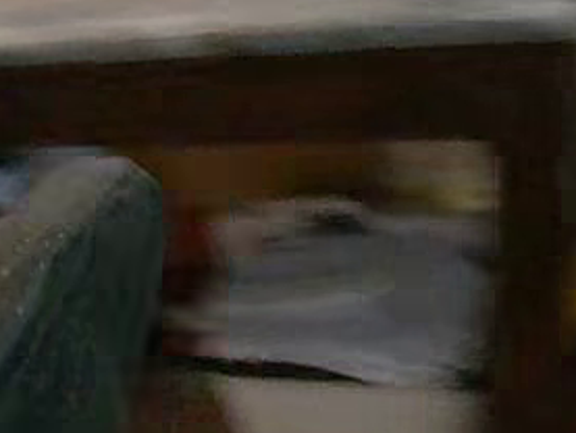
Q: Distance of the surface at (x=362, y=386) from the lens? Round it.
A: 94 centimetres
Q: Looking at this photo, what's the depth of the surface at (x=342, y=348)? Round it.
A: 93 centimetres
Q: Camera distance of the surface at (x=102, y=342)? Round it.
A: 8 centimetres
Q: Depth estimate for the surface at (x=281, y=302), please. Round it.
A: 99 centimetres
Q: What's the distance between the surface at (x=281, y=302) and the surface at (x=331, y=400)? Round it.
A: 13 centimetres
